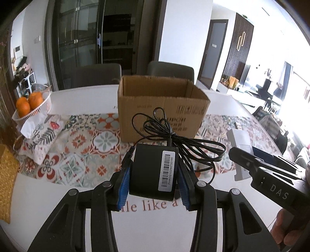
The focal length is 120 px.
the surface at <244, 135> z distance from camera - 147 mm.
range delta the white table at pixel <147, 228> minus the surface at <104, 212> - 136 mm.
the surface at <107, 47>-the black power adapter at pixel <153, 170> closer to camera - The black power adapter at pixel <153, 170>.
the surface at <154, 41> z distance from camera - 1169 mm.
